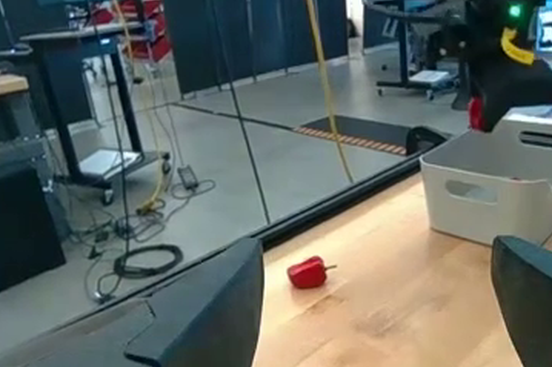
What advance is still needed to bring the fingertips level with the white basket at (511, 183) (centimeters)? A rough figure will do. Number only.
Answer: 35
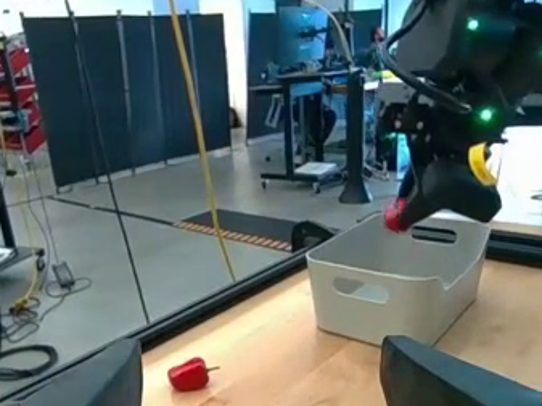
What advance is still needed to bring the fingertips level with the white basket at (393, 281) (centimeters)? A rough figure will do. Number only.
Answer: 36
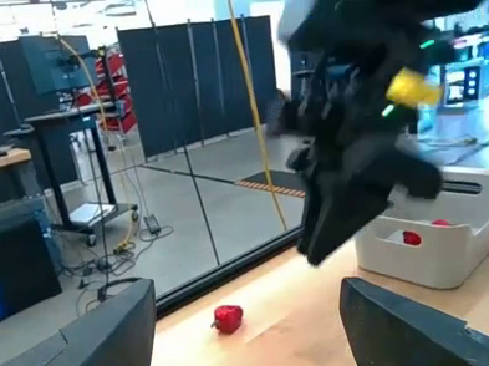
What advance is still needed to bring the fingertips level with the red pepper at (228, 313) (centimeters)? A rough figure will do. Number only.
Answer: 29
